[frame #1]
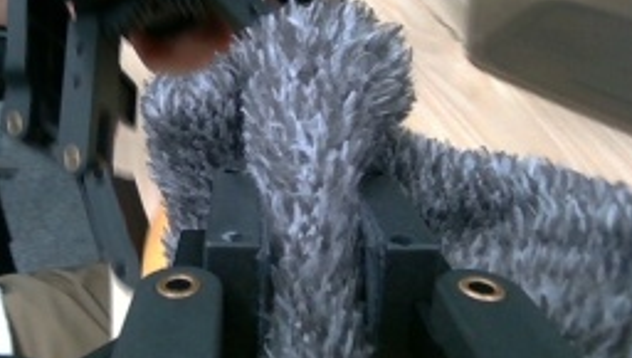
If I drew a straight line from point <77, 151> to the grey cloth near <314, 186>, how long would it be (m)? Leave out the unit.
0.101
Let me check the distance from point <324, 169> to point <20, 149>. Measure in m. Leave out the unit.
1.545
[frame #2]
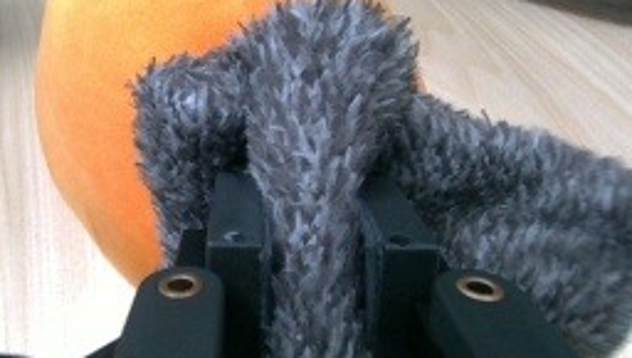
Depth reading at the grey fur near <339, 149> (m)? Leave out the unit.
0.084
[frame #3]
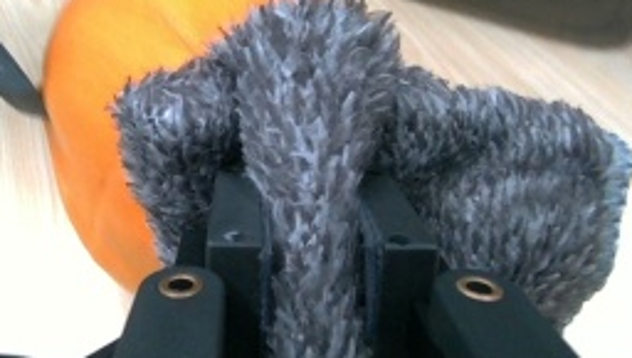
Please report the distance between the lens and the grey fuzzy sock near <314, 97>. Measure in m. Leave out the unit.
0.085
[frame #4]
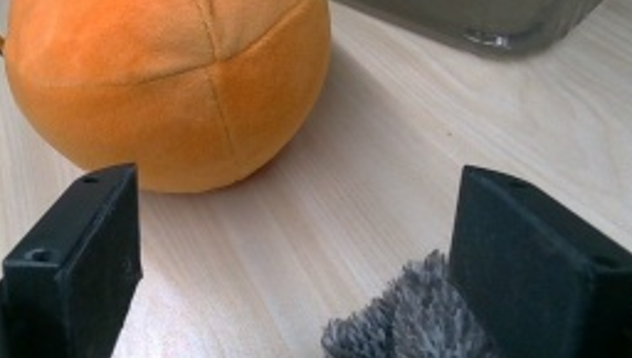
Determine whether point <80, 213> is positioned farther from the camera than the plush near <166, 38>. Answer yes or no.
no
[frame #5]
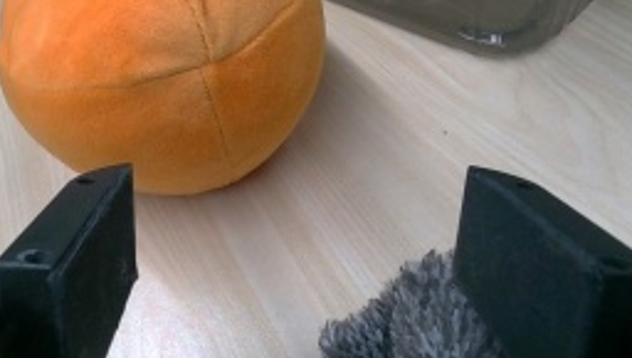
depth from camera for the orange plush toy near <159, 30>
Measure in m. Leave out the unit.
0.144
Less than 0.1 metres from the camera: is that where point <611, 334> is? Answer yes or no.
yes
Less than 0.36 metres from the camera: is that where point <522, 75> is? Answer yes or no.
yes
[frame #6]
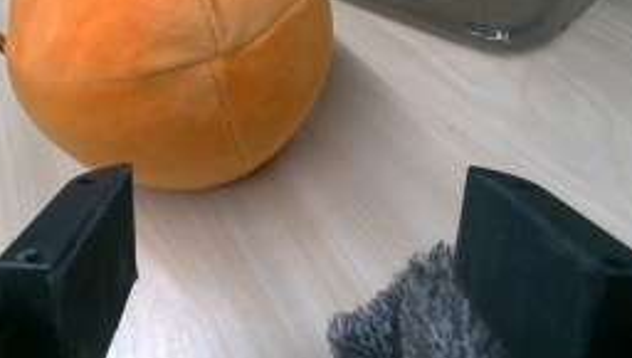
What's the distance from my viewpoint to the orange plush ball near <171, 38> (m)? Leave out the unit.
0.147
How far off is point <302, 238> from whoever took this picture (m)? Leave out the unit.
0.206
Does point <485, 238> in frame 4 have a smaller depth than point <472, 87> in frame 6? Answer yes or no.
yes
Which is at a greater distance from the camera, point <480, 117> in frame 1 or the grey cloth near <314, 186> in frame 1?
point <480, 117> in frame 1
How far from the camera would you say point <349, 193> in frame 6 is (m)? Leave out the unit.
0.216
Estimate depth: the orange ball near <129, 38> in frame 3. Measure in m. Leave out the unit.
0.116
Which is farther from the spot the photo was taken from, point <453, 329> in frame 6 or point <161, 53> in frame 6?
point <161, 53> in frame 6
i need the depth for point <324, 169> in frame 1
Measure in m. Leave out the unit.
0.080
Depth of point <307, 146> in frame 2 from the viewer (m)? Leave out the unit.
0.083
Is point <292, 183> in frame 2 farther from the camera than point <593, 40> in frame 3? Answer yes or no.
no
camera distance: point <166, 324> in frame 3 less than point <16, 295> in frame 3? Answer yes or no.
yes
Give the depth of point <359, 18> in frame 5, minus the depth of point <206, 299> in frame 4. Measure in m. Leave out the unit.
0.089
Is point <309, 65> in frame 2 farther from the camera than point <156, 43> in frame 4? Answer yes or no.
no
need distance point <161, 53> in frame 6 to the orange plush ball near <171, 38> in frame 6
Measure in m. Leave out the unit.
0.005
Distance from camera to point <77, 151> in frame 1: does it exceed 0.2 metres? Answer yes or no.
no
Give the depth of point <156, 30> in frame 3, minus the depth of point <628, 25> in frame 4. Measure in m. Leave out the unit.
-0.142
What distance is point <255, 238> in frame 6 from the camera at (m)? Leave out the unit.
0.208
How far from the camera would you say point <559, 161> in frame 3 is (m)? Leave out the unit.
0.093
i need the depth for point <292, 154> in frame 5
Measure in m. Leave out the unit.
0.232
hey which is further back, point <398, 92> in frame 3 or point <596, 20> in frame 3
point <596, 20> in frame 3
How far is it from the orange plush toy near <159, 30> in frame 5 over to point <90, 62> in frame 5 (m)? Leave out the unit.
0.023
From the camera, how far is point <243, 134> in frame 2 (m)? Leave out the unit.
0.089
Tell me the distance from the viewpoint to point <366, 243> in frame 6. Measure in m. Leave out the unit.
0.201
